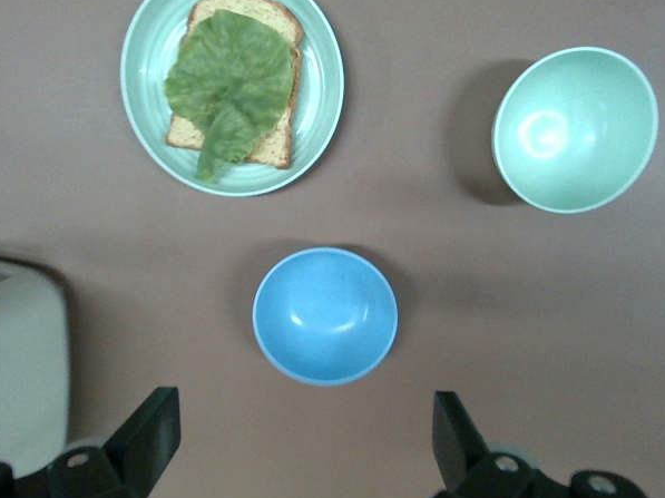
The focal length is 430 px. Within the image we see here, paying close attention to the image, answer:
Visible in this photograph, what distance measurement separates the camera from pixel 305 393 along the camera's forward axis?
481 mm

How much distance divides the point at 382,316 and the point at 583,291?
0.703 ft

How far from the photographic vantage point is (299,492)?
508 mm

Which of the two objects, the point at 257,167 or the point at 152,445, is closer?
the point at 152,445

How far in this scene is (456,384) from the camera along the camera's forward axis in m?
0.47

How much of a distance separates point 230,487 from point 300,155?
395 mm

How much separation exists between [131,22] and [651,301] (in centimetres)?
57.1

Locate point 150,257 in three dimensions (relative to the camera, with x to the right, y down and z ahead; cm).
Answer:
(-18.9, 0.9, 44.9)

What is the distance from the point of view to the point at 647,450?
484 millimetres

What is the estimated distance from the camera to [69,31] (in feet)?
1.31

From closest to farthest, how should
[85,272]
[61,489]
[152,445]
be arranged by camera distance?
[61,489], [152,445], [85,272]

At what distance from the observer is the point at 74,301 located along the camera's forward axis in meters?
0.46

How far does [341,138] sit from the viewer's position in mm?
418

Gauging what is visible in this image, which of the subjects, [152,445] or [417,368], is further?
[417,368]

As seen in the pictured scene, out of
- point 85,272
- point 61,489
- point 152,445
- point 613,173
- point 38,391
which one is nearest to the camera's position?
point 61,489

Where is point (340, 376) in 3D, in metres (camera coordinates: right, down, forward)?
(0.008, 0.125, 0.424)

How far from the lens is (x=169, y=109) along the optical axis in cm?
40.7

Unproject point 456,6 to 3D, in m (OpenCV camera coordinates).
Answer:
(0.112, -0.220, 0.389)

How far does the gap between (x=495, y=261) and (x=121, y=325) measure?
402 mm

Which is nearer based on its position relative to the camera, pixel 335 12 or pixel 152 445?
pixel 152 445

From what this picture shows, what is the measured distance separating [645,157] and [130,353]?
0.54 metres

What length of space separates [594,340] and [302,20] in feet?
1.43

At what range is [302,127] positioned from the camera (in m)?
0.41
